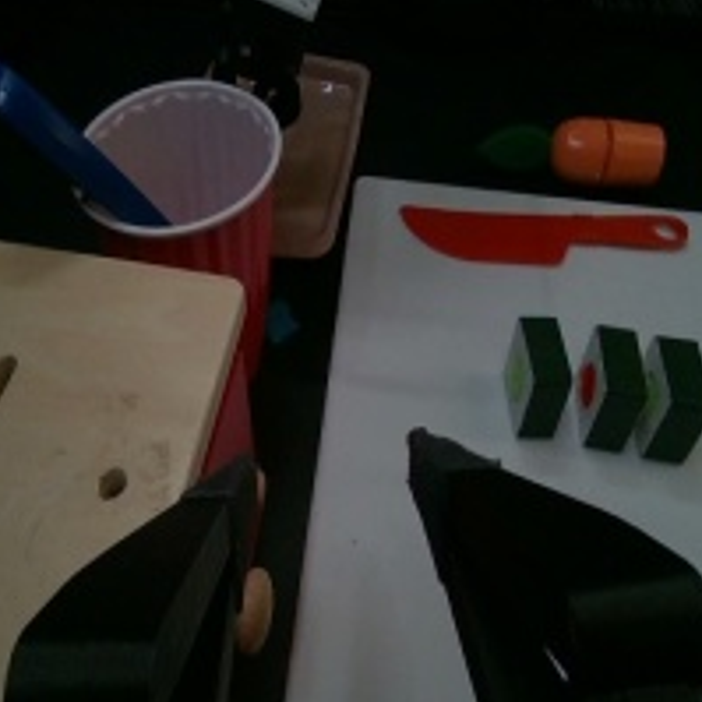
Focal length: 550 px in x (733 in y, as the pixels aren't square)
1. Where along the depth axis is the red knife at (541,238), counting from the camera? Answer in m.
0.366 meters
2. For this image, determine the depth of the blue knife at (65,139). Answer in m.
0.187 meters
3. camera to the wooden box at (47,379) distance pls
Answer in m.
0.168 meters
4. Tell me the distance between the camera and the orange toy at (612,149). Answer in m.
0.384 meters
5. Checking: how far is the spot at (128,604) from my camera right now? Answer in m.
0.076 meters
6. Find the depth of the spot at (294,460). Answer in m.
0.276 meters
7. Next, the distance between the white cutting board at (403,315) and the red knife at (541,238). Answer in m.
0.110 meters
